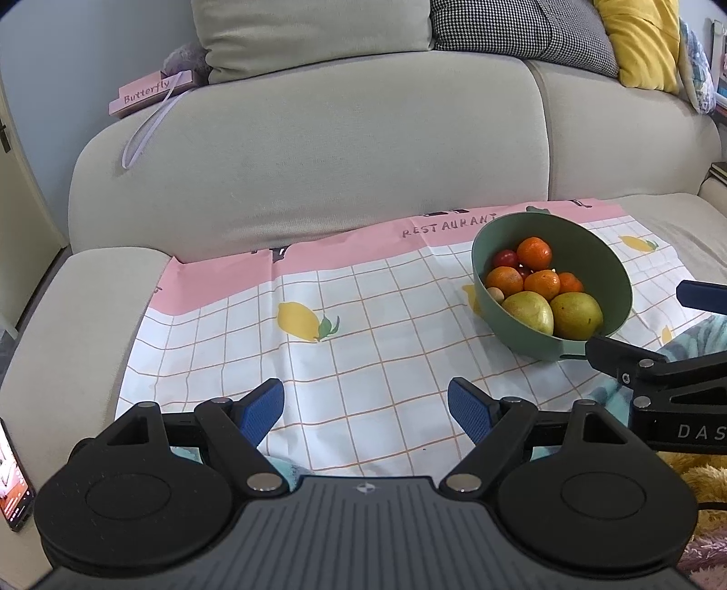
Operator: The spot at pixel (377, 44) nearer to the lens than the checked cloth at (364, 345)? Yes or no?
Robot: no
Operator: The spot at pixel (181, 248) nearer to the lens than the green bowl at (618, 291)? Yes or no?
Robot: no
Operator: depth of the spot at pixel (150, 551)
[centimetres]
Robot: 3.4
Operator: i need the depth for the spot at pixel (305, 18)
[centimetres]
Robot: 41.5
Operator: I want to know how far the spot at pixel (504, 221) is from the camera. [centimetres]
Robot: 38.6
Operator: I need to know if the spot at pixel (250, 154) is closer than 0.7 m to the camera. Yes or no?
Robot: yes
